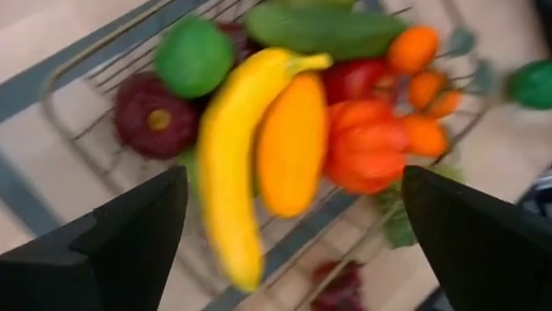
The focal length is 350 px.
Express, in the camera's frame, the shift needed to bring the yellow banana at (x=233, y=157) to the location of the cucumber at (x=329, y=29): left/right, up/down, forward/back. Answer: Right by 7.1cm / up by 9.4cm / forward by 3.1cm
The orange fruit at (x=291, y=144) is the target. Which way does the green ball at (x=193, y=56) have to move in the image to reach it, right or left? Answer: Right
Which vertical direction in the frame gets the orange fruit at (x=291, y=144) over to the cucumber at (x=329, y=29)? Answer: Up
